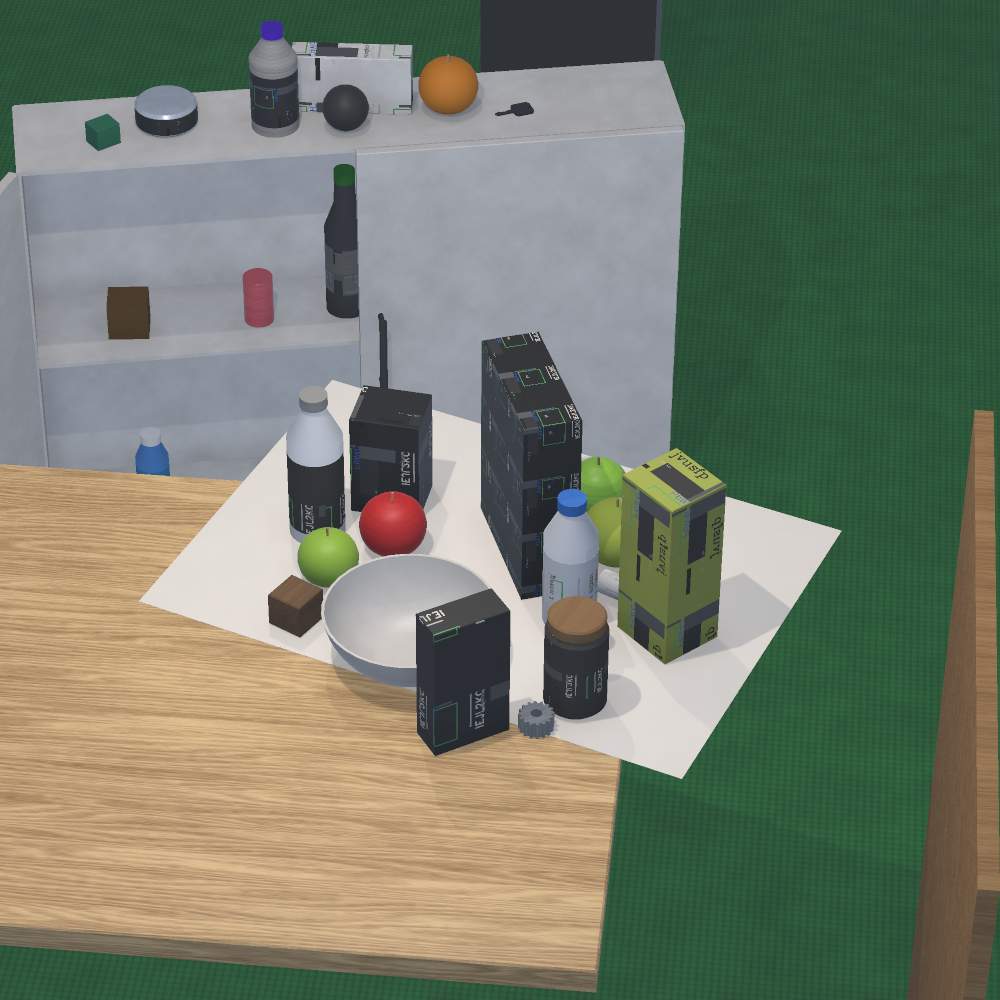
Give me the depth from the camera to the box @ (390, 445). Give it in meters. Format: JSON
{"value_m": 3.72}
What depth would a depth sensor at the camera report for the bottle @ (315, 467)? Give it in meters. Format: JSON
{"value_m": 3.67}
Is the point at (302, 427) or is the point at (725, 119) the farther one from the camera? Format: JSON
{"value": "point at (725, 119)"}
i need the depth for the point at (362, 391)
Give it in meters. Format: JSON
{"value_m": 3.75}
